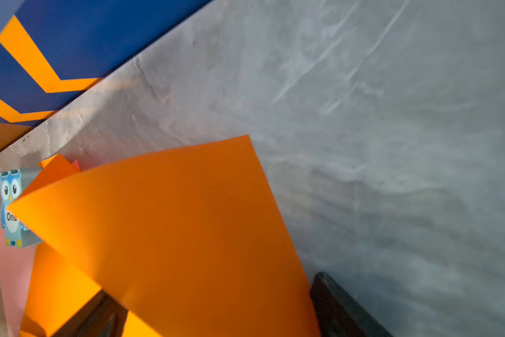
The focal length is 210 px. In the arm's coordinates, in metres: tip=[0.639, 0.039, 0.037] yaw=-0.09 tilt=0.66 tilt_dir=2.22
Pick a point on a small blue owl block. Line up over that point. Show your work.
Small blue owl block: pixel (20, 237)
Spot straight below the gripper: (243, 261)
Error right in the image ~ -0.229 m
Error up in the image ~ -0.019 m, ignoring height (the point only appears above the landing spot because of the viewpoint)
Image right, in the arm's axes = (cos(yaw), sin(yaw)) = (cos(-0.09), sin(-0.09)) = (0.996, -0.090)
Image up, in the arm's axes = (-sin(yaw), cos(yaw)) = (0.090, 0.996)
Move = error right * image right + error up * image up = -0.229 * (0.996, -0.090) + (-0.019) * (0.090, 0.996) = (-0.230, 0.002) m
New position = tip + move = (0.639, 0.039) + (-0.230, 0.002) = (0.409, 0.041) m
Distance to move = sqrt((-0.230)**2 + 0.002**2) = 0.230 m
Lined up before moving (within 0.02 m)? 0.230 >= 0.02, so no
